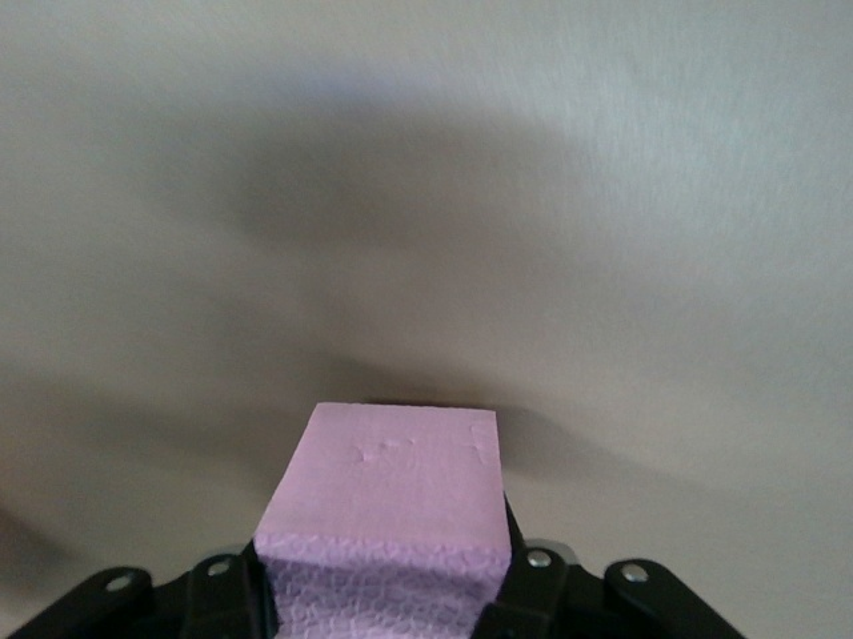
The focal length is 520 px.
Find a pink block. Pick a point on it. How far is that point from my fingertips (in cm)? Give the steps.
Where the fingertips would meet: pixel (395, 509), depth: about 16.4 cm
Pink block: pixel (383, 535), depth: about 11.6 cm
Ahead = object depth - fingertip depth = 11.6 - 16.4 = -4.8 cm
Right of the fingertips: about 0.0 cm
Down from the fingertips: about -1.1 cm
Total distance = sqrt(ahead^2 + right^2 + down^2) = sqrt((-4.8)^2 + 0.0^2 + (-1.1)^2) = 4.9 cm
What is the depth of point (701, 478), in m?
0.173
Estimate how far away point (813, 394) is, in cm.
15.8
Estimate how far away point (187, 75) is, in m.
0.150
